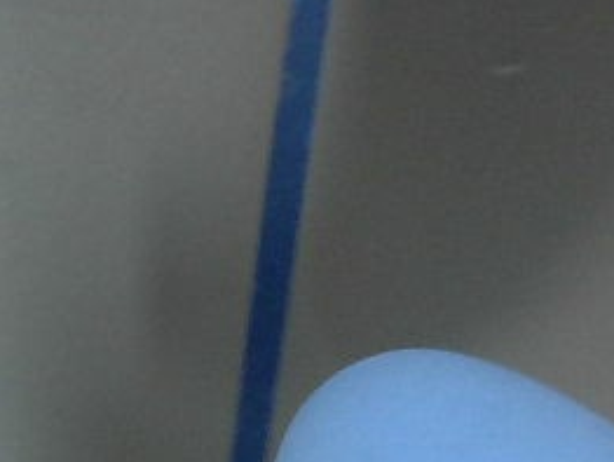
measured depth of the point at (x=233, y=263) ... 28.4 cm
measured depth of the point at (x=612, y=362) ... 31.0 cm
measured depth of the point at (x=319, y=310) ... 29.1 cm
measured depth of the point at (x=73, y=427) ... 28.6 cm
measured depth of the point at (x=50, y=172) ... 27.0 cm
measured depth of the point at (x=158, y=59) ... 26.9 cm
